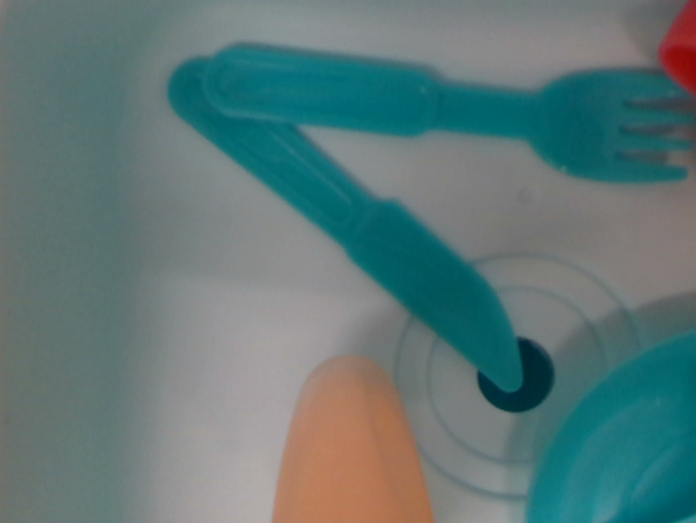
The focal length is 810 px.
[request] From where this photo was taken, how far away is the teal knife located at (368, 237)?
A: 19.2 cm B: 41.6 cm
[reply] A
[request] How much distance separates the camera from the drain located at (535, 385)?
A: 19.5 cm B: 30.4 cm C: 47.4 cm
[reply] A
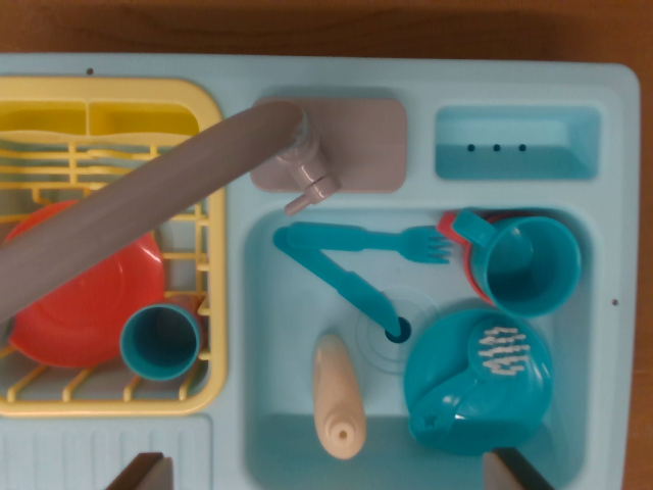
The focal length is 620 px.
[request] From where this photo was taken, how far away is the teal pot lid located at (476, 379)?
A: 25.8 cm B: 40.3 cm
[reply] B
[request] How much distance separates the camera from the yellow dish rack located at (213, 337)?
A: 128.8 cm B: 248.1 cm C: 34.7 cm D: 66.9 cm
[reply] C
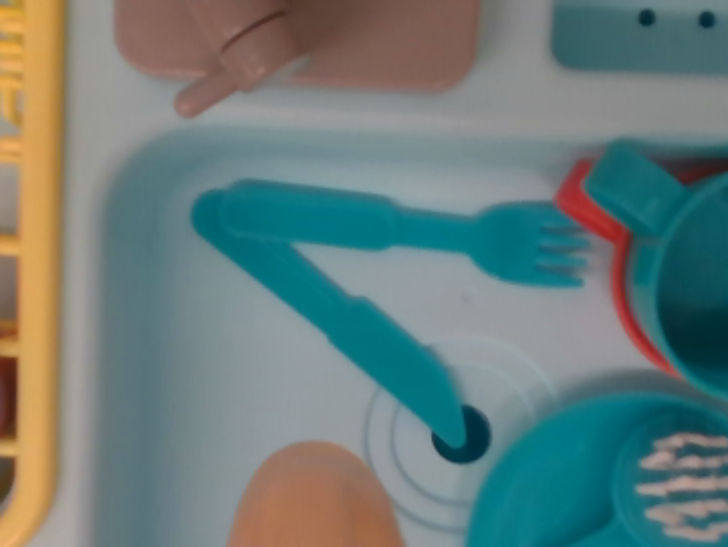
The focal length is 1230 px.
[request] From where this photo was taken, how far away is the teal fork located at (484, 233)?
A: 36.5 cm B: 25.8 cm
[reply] A
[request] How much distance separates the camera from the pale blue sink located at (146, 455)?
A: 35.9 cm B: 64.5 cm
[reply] A
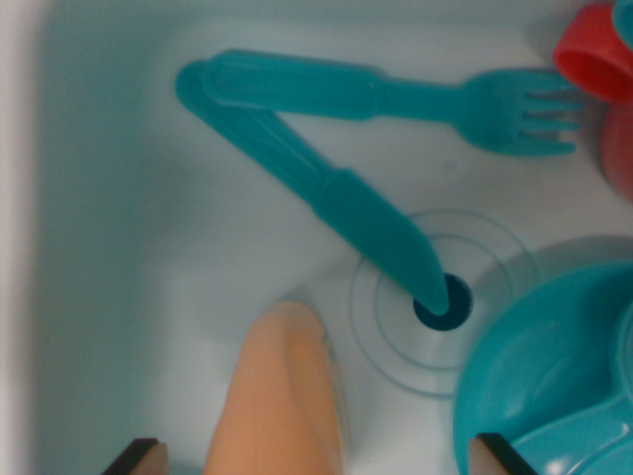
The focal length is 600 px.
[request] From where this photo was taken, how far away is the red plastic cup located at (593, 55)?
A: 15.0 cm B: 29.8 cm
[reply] A
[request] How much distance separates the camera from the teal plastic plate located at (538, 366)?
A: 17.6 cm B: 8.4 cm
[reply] A
